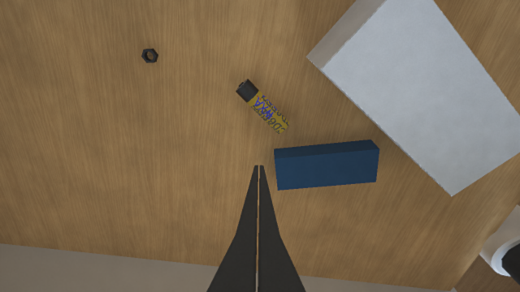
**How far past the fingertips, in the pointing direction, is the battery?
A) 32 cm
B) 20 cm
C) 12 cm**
C

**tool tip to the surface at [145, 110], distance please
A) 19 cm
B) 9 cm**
A

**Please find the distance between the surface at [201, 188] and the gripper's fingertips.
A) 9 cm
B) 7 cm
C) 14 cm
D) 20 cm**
D

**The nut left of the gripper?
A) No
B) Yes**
B

